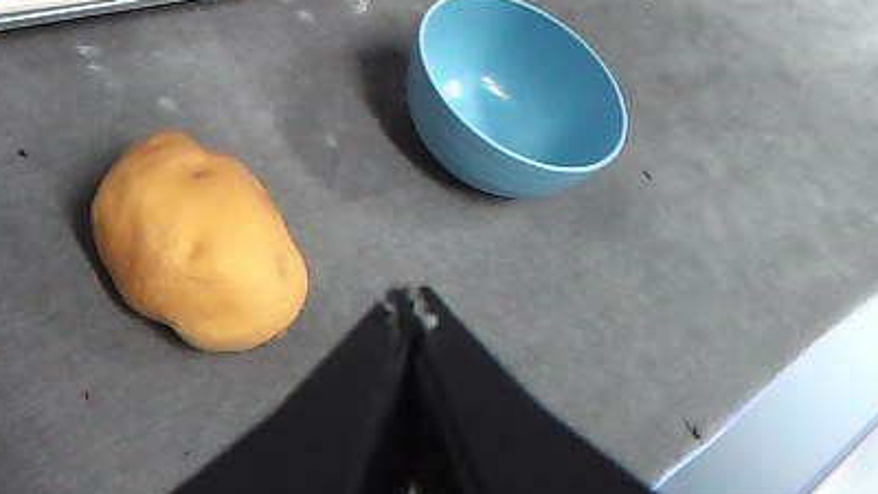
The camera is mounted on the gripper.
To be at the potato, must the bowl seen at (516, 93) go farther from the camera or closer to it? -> closer
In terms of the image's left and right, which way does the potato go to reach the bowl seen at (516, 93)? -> right
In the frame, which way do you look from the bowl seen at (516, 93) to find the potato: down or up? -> down
